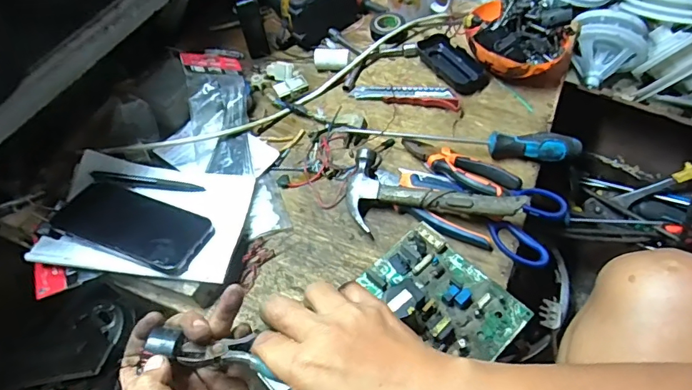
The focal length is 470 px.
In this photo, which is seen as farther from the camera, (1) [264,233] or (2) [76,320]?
(2) [76,320]

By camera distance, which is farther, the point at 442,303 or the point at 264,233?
the point at 264,233

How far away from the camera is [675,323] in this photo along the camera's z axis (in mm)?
323

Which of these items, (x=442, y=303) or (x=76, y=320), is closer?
(x=442, y=303)

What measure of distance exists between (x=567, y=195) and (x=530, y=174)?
0.261m

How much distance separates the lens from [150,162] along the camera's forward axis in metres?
0.630

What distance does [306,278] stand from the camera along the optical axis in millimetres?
545

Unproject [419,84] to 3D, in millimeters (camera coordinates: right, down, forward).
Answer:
(110, -163, 701)

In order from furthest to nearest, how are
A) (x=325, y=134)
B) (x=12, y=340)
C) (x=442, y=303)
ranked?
(x=12, y=340) → (x=325, y=134) → (x=442, y=303)

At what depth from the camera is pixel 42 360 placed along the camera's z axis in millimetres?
733

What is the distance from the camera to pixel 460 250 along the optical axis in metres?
0.541

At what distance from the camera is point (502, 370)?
277mm

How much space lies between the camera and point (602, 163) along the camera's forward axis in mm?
860

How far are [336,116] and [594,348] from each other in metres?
0.417

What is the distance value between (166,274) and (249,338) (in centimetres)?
23.3

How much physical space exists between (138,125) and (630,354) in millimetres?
617

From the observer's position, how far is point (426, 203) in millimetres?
549

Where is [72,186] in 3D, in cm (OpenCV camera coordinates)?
(-32.2, -0.9, 57.0)

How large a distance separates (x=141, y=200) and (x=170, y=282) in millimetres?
111

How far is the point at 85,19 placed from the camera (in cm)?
70.8

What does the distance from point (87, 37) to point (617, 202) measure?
2.883 feet

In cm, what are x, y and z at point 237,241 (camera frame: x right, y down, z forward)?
(-12.5, 5.5, 55.3)

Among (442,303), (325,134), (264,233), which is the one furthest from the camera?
(325,134)
